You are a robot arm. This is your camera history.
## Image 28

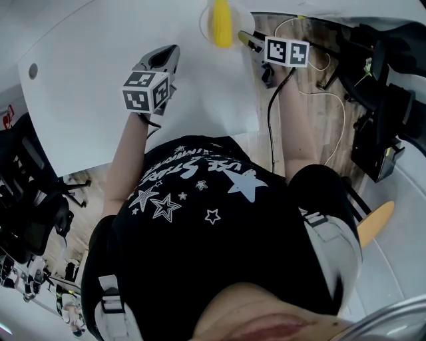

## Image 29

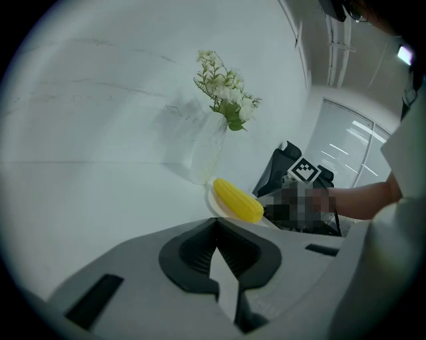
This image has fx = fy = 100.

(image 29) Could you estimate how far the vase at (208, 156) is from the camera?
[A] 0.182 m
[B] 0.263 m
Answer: [B]
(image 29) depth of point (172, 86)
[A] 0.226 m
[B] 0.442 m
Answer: [A]
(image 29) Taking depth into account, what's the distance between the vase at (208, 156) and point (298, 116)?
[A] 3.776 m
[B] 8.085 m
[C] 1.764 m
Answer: [C]
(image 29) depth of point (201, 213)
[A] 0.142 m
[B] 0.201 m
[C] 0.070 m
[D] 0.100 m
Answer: [B]
